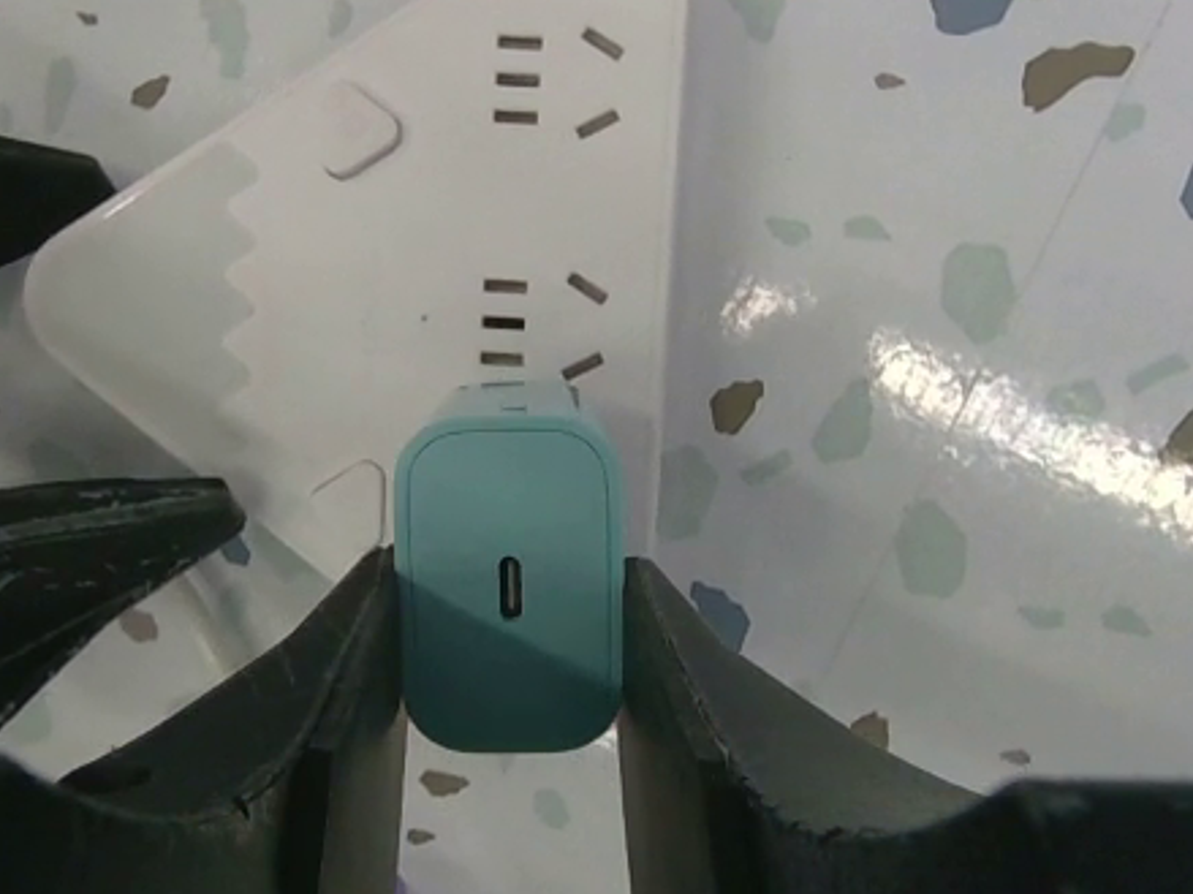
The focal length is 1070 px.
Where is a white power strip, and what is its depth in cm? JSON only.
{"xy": [354, 251], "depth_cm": 18.6}
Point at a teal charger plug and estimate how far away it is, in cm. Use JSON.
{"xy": [504, 561], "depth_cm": 12.9}
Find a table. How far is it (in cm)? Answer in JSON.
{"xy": [1047, 85], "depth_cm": 19.4}
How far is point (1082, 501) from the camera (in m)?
0.198
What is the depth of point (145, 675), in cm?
24.9
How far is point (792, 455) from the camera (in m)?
0.210
